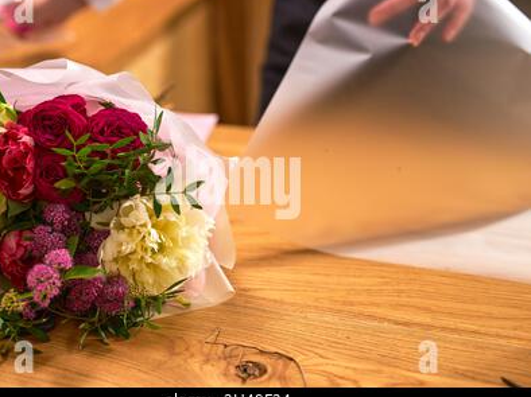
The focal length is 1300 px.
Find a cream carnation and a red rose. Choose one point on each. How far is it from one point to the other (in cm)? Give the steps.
Cream carnation: at (157, 245), depth ≈ 98.2 cm
Red rose: at (14, 163), depth ≈ 96.2 cm
Gap in the image plane ≈ 12.2 cm
Depth gap = 98.2 − 96.2 = 2.0 cm
Straight-line distance = √(gap in the image plane² + depth gap²) = √(12.2² + 2.0²) = 12.4 cm
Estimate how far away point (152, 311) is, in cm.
102.8
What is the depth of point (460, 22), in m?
1.166
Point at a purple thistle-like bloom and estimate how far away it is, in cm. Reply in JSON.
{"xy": [43, 284], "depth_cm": 95.1}
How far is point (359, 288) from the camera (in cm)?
109.5
